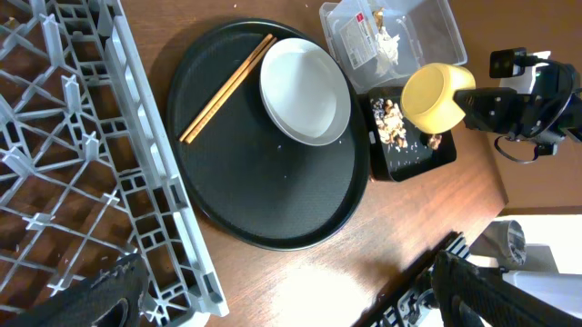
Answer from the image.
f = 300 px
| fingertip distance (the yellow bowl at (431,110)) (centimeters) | 42.9 |
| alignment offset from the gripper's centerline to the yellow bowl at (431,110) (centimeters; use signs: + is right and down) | (21.2, 5.0) |
